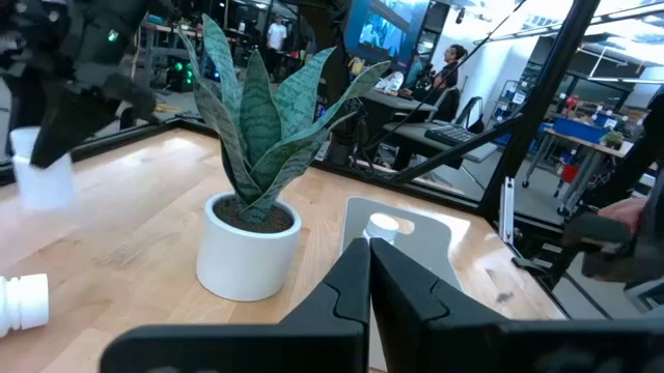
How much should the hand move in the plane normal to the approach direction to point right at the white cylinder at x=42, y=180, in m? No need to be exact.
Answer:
0.28 meters to the left / 0.04 meters down
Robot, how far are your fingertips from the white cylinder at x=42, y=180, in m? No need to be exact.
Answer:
~0.35 meters
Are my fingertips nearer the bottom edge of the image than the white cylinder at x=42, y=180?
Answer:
yes
